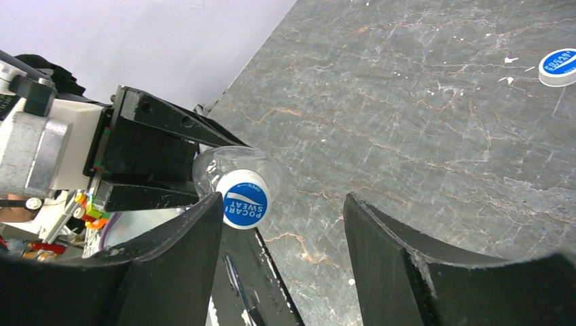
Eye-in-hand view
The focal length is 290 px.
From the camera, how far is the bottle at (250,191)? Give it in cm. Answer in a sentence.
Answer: From the viewpoint of this photo, the bottle at (250,191) is 16.0 cm away.
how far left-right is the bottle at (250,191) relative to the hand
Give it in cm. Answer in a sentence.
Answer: The off-center distance of the bottle at (250,191) from the gripper centerline is 1.8 cm left.
